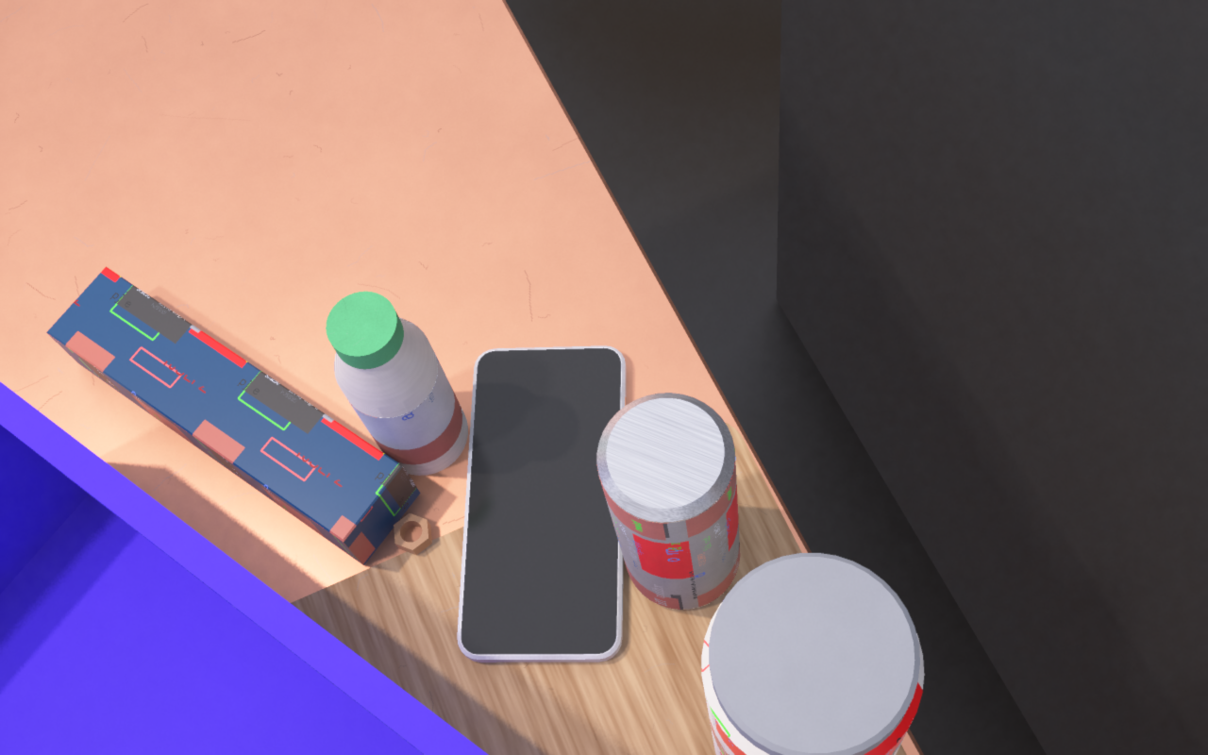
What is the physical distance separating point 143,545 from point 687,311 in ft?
3.575

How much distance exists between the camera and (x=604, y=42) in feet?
6.226

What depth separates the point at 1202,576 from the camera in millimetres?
932

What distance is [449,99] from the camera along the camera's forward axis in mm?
789

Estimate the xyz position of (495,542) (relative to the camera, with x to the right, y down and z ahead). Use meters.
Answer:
(-0.050, 0.077, 0.673)

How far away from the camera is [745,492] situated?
68.0 cm

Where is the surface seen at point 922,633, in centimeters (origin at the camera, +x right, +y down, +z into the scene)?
(34.0, 27.3, 154.1)

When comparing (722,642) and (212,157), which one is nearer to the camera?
(722,642)

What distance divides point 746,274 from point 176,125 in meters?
1.022

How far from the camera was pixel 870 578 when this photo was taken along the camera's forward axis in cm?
50.1

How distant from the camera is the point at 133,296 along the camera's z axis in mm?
713

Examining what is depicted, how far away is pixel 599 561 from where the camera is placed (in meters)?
0.664

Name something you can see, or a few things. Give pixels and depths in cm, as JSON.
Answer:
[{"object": "nut", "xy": [409, 524], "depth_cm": 68.5}, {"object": "phone", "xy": [541, 509], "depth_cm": 67.8}]

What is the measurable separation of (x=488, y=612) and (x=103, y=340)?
0.766 feet

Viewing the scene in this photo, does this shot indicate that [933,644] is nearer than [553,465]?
No

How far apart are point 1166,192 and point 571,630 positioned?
394 millimetres

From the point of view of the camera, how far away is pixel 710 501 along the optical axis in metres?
0.542
